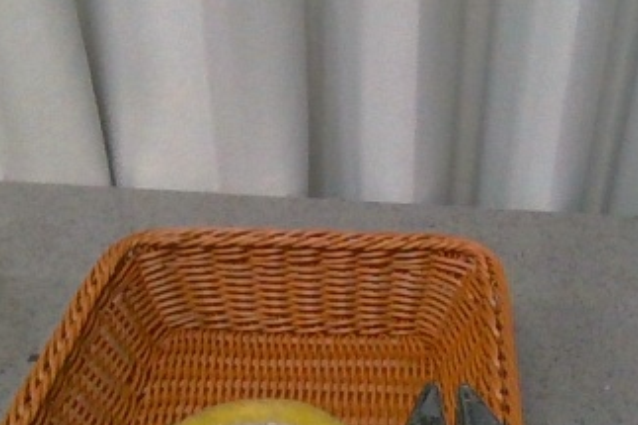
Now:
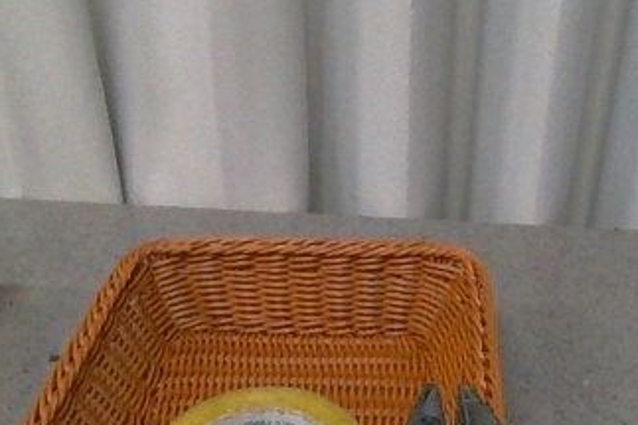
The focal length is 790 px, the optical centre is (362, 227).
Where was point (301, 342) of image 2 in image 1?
[299, 342]
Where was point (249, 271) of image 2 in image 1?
[244, 265]
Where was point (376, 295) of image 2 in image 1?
[381, 291]
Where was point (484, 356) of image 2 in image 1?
[501, 365]
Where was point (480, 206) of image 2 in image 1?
[492, 191]
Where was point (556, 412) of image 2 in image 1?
[575, 421]
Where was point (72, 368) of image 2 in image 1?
[47, 376]
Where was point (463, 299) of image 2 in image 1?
[476, 298]
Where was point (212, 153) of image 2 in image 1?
[205, 134]
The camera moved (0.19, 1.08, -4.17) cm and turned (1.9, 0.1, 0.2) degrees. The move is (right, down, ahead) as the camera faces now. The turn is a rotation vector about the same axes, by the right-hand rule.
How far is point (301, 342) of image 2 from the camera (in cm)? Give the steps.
Match in image 1: (299, 342)
Lens distortion: small
Without the rotation = (299, 342) rotated by (-1.9, -0.1, -0.2) degrees = (298, 369)
Shift in y = 369 - 342 = 27 px
Pixels from centre = 369 - 227 = 142 px
Depth = (focal length * move down - pixels from centre * move ahead) / shift = (790 * 1.08 - 142 * (-4.17)) / 27 = (853.2 - (-592.14)) / 27 = 1445.34 / 27 = 53.5 cm
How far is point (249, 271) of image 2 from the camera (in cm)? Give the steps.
Match in image 1: (244, 265)
Lens distortion: small
Without the rotation = (244, 265) rotated by (-1.9, -0.1, -0.2) degrees = (243, 292)
Shift in y = 292 - 271 = 21 px
Pixels from centre = 292 - 227 = 65 px
Depth = (focal length * move down - pixels from centre * move ahead) / shift = (790 * 1.08 - 65 * (-4.17)) / 21 = (853.2 - (-271.05)) / 21 = 1124.25 / 21 = 53.5 cm
